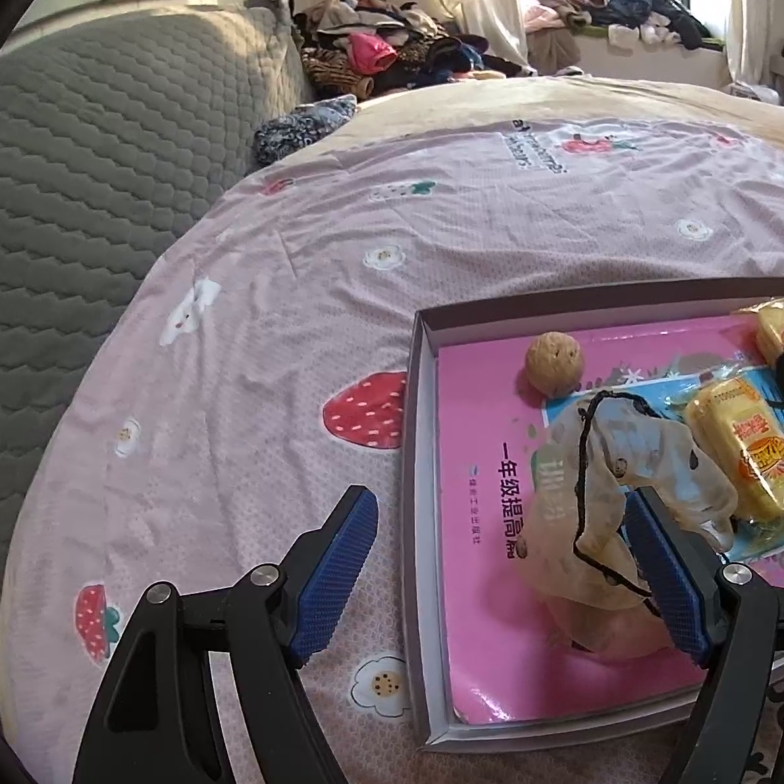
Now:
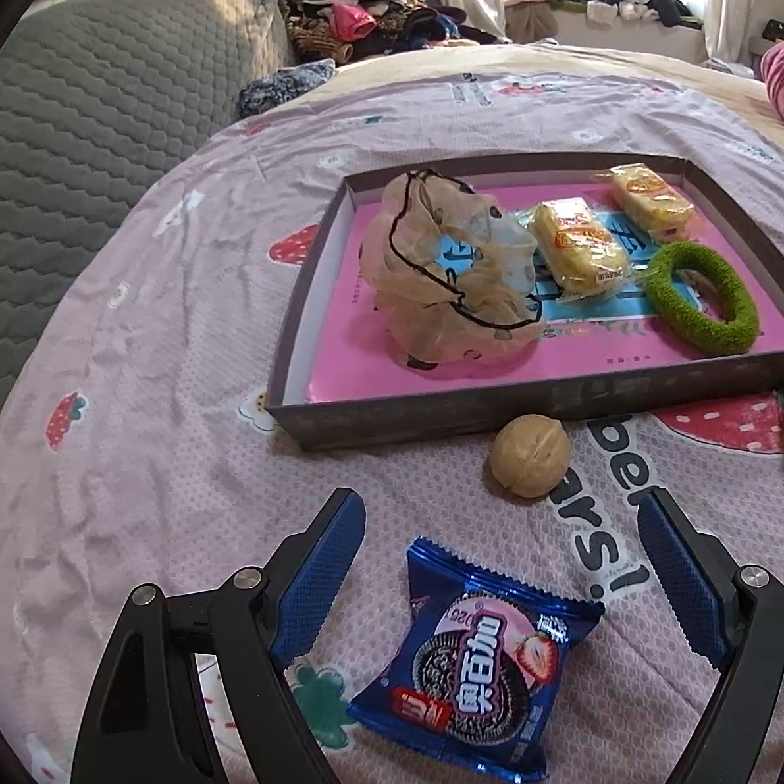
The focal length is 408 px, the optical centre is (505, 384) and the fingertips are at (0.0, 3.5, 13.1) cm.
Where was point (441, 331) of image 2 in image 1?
[618, 622]
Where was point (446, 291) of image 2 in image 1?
[638, 596]
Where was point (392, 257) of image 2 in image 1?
[575, 561]
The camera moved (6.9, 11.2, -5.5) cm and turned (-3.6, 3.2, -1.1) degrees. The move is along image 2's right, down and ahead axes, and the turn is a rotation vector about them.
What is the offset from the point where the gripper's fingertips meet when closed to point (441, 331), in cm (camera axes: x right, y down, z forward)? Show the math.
Same point in image 1: (618, 622)
Lens distortion: too large to triangulate
Depth ~ 19.4 cm
Right of the camera = (x - centre x) * depth / focal length = (441 - 505) * 19.4 / 408 = -3.0 cm
Down from the camera = (y - centre y) * depth / focal length = (331 - 384) * 19.4 / 408 = -2.5 cm
Offset = (right, down, depth) - fingertips = (-3.0, -2.5, 19.4) - (0.0, 3.5, 13.1) = (-3.0, -6.0, 6.3) cm
Between the fingers? no
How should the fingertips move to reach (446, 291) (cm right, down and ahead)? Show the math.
Same point in image 1: (638, 596)
Lens distortion: too large to triangulate
Depth ~ 19.0 cm
Right of the camera = (x - centre x) * depth / focal length = (446 - 505) * 19.0 / 408 = -2.7 cm
Down from the camera = (y - centre y) * depth / focal length = (291 - 384) * 19.0 / 408 = -4.3 cm
Offset = (right, down, depth) - fingertips = (-2.7, -4.3, 19.0) - (0.0, 3.5, 13.1) = (-2.7, -7.8, 5.9) cm
Between the fingers? no
